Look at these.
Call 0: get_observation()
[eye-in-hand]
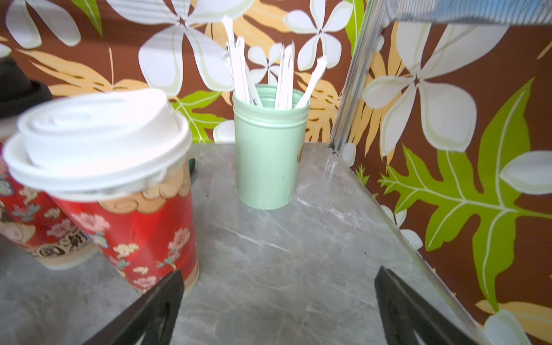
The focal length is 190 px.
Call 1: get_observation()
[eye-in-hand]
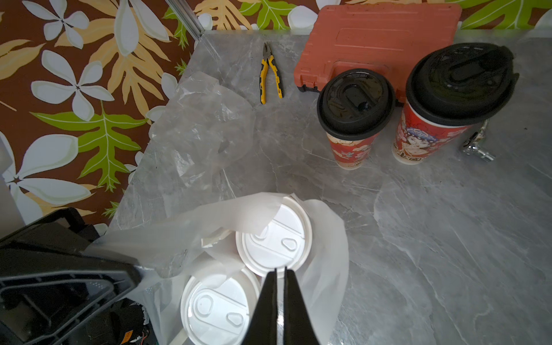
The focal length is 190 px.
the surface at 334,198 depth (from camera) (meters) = 0.378
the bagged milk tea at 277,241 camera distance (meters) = 0.174
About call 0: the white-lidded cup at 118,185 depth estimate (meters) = 0.102
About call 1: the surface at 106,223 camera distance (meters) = 0.610
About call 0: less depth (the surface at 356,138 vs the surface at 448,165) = surface at 448,165
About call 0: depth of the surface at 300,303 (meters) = 0.215
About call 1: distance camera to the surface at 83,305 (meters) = 0.126
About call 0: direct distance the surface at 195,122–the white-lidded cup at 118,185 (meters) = 0.396
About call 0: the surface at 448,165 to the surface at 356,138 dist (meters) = 0.229
